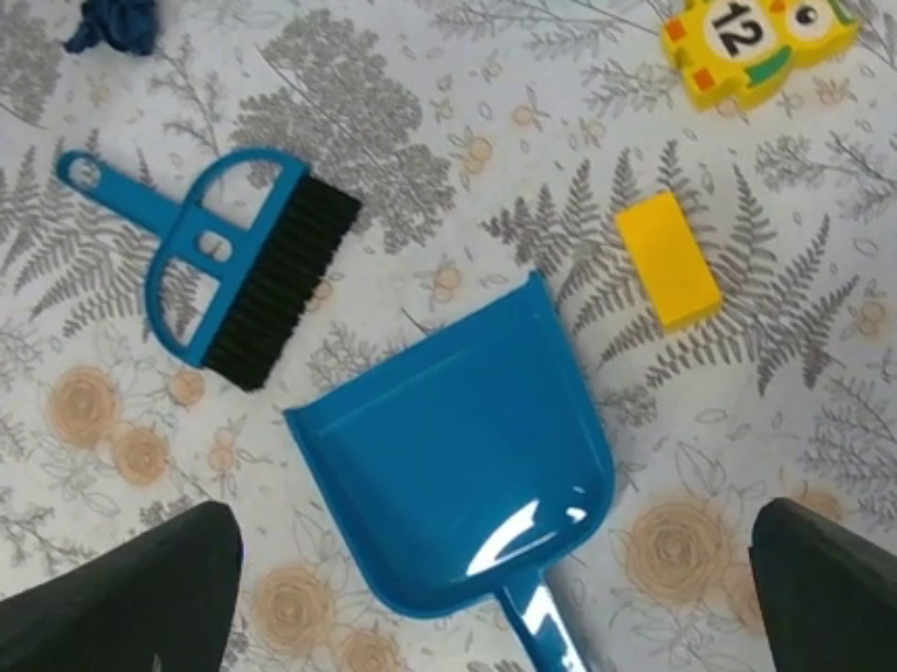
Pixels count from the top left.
Question: A robot computes the horizontal offset from the blue dustpan at (456,456) to the yellow owl toy at (764,23) in image pixels, with x increasing rightward. Is that offset positive or negative?
Answer: Positive.

Question: Which way, leftward or rightward in the camera's view, must the yellow owl toy at (764,23) be slid to knock into the blue dustpan at (456,456)?
Answer: Leftward.

Question: If a gradient fades the image to black at its bottom edge, which of the yellow owl toy at (764,23) or the brush at (267,259) would be dimmed more?
Answer: The brush.

Question: Would cropping away the right half of this picture keep the brush at (267,259) in view?
Answer: Yes.

